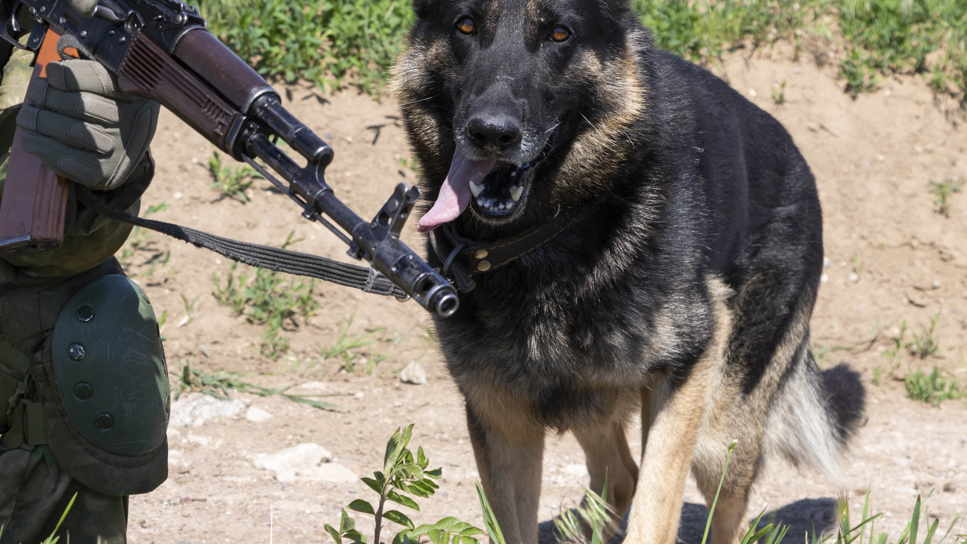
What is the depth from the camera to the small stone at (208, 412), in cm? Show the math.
Opposite edges: (170, 409), (247, 409)
Actual size across the line of sight ≈ 26.7 cm
Size in the image = 247 − 170 = 77 px
Focal length ≈ 1590 px
Depth = focal length × actual size ÷ size in the image = 1590 × 26.7 ÷ 77 = 551.3 cm
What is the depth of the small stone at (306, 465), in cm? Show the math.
Opposite edges: (253, 460), (358, 480)
Actual size across the line of sight ≈ 33.7 cm
Size in the image = √((358 − 253)² + (480 − 460)²) = 107 px
Depth = focal length × actual size ÷ size in the image = 1590 × 33.7 ÷ 107 = 500.8 cm
